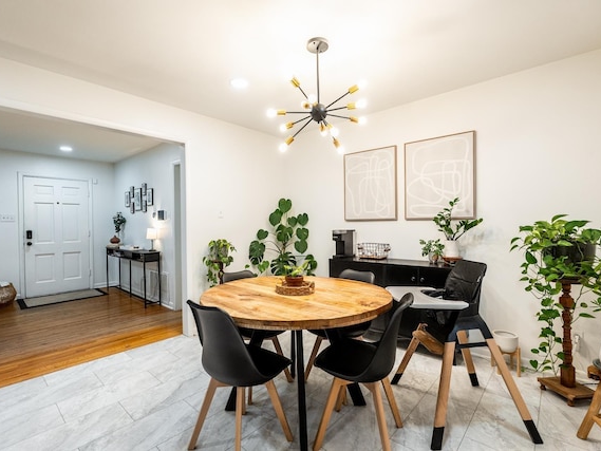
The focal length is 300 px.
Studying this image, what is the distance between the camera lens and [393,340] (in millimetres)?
1524

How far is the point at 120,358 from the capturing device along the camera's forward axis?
9.21ft

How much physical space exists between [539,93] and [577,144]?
1.76ft

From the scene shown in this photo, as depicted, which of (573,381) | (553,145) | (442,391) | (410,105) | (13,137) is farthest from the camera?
(13,137)

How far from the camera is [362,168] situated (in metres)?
3.75

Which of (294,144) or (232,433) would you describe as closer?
(232,433)

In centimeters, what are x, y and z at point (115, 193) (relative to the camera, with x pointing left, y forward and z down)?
(384, 611, -66)

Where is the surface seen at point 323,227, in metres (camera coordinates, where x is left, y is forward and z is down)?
(-0.32, 4.21, 0.03)

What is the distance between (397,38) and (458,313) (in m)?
1.92

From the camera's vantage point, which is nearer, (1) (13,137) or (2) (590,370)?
(2) (590,370)

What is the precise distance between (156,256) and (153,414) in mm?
3063

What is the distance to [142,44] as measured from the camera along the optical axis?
85.9 inches

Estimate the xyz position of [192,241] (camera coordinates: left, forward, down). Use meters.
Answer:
(1.28, 3.52, 0.19)

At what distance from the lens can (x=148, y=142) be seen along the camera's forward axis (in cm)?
458

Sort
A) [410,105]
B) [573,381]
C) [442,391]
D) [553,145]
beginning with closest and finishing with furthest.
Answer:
[442,391]
[573,381]
[553,145]
[410,105]

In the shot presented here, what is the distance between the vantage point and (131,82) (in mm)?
2755

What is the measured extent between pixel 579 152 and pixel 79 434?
4.10 meters

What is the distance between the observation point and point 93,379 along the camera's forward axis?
241 cm

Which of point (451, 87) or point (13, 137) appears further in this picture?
point (13, 137)

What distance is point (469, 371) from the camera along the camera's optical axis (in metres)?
2.33

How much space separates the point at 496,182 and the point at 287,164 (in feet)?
9.00

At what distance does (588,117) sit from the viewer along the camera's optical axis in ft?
8.05

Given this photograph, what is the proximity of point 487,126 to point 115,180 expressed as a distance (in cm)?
645
